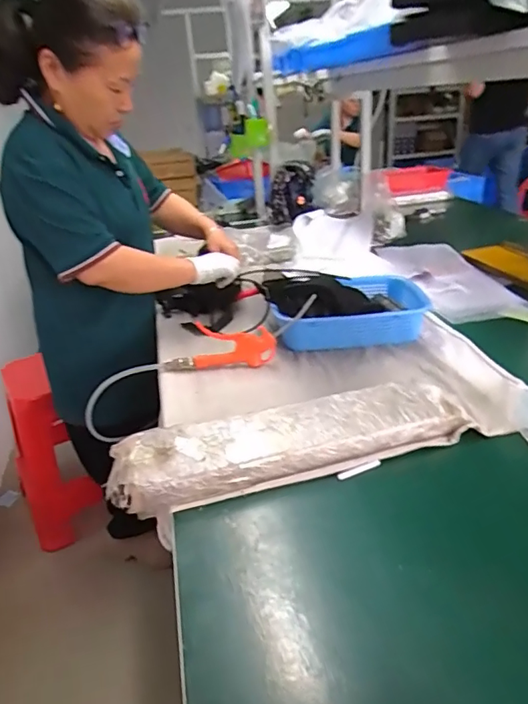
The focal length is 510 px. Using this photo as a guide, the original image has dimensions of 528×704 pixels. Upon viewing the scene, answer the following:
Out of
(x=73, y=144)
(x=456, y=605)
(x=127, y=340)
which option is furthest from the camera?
(x=127, y=340)

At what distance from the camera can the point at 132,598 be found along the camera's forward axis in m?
1.336

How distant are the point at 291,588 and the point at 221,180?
6.591 ft

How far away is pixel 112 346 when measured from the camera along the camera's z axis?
3.682 ft

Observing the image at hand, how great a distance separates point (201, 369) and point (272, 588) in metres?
0.453

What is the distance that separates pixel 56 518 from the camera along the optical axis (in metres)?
1.505

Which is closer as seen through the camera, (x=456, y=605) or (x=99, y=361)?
(x=456, y=605)

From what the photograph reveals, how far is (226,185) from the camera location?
2.196 meters

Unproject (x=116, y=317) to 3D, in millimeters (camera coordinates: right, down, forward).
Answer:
(-297, -69, 1024)

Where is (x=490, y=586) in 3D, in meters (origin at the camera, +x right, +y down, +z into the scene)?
(0.213, 0.220, 0.477)

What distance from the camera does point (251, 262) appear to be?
4.564 feet

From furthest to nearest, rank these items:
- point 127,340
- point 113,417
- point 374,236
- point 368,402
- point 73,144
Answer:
point 374,236 → point 127,340 → point 113,417 → point 73,144 → point 368,402

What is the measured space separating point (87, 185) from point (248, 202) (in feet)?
4.872

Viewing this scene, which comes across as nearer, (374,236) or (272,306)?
(272,306)

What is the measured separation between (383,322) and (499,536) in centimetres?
44.4

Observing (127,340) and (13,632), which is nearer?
(127,340)

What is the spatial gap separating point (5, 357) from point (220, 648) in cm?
126.6

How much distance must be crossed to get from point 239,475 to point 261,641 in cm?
19.4

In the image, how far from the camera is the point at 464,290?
1181 mm

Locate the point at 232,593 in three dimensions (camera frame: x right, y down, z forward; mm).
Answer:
(-29, 226, 477)

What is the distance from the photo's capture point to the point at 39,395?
1.360 meters

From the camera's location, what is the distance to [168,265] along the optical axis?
3.091 feet

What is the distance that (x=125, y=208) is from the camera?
97.0cm
